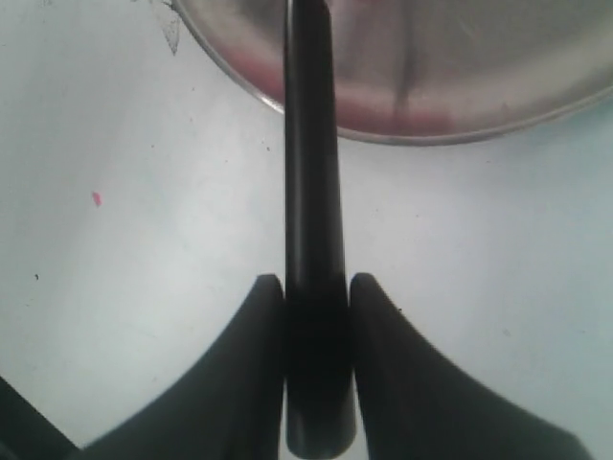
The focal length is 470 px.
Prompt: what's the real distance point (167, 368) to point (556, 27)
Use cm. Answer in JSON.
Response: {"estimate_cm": 23.9}

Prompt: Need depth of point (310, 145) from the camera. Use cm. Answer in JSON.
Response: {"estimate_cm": 11.4}

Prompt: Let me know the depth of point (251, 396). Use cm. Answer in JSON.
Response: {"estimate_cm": 7.3}

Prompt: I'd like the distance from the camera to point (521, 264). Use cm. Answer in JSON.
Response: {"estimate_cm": 18.8}

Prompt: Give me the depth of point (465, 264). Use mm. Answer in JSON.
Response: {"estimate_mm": 196}

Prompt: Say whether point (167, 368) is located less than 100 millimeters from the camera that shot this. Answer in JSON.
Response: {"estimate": false}

